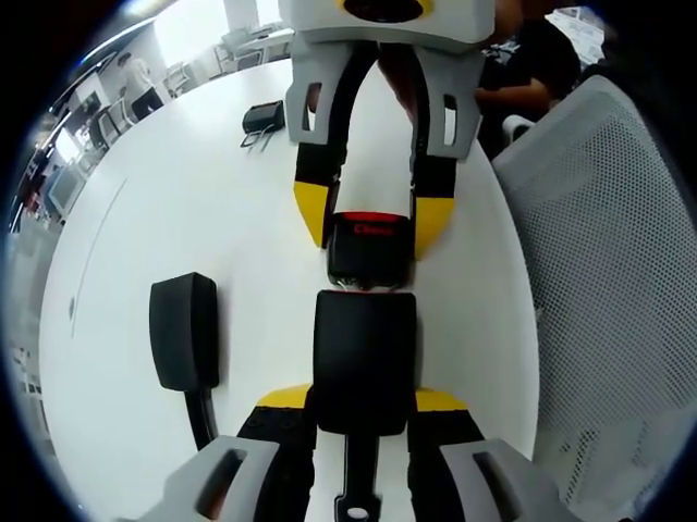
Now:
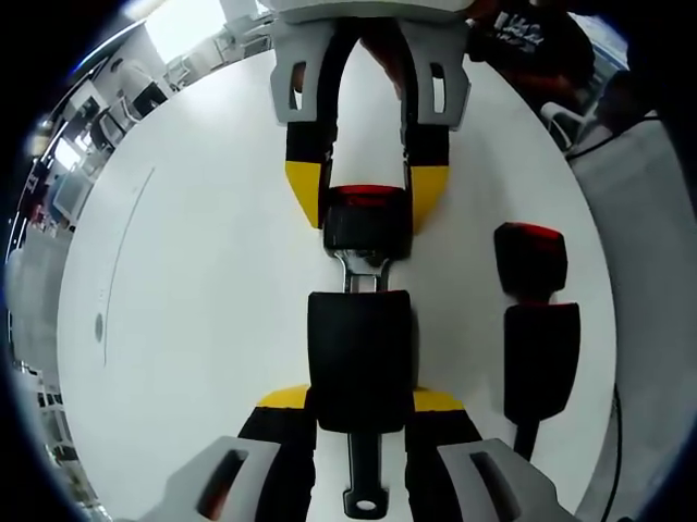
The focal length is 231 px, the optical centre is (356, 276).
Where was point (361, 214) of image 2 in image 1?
moved
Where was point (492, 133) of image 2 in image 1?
[387, 131]
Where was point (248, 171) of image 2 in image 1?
[175, 182]
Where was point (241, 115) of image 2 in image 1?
[189, 134]
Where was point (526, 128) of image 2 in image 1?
hidden
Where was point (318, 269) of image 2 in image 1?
[190, 256]
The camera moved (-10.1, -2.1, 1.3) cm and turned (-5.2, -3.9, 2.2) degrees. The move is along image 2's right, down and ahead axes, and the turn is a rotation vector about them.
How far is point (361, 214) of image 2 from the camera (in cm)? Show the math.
Same point in image 1: it moved, so can't triangulate
Depth by eye: about 12.7 cm
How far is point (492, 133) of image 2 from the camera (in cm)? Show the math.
Same point in image 1: (387, 131)
Lens distortion: too large to triangulate
Depth by eye: about 17.2 cm
